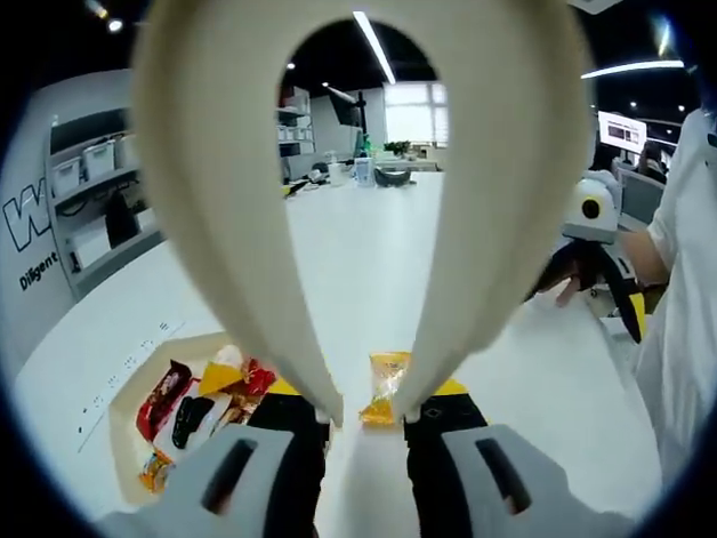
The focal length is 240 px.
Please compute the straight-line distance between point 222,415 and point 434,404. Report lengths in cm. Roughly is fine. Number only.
15

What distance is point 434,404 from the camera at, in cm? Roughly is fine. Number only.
7

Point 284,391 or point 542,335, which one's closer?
point 284,391

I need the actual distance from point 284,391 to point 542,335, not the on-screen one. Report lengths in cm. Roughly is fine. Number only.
25

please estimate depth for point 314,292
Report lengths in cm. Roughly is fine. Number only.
32

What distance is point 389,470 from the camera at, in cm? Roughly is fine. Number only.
12

